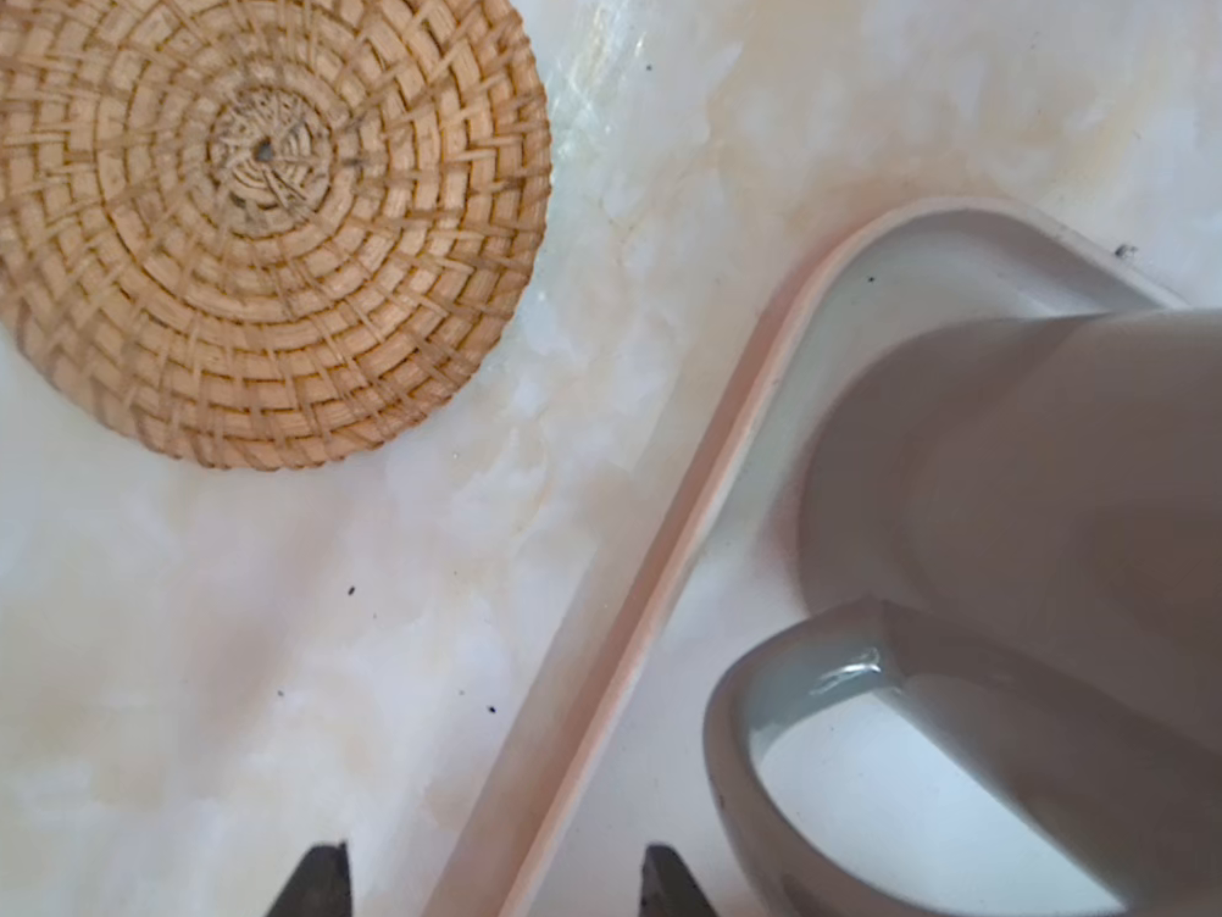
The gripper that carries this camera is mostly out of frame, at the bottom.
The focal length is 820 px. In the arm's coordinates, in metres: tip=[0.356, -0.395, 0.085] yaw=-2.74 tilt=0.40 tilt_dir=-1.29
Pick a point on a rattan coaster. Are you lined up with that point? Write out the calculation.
Rattan coaster: pixel (245, 123)
Spot straight below the gripper: (464, 661)
Error right in the image ≈ -0.039 m
Error up in the image ≈ 0.097 m
Image right, in the arm's axes = (cos(yaw), sin(yaw)) = (cos(-2.74), sin(-2.74)) = (-0.920, -0.391)
Image up, in the arm's axes = (-sin(yaw), cos(yaw)) = (0.391, -0.920)
Move = error right × image right + error up × image up = -0.039 × (-0.920, -0.391) + 0.097 × (0.391, -0.920) = (0.074, -0.074) m
Goal = tip + move = (0.356, -0.395) + (0.074, -0.074) = (0.430, -0.469) m
Length of the move = √(0.074² + (-0.074)²) = 0.105 m
Lined up (within 0.02 m)? 0.105 ≥ 0.02, so no
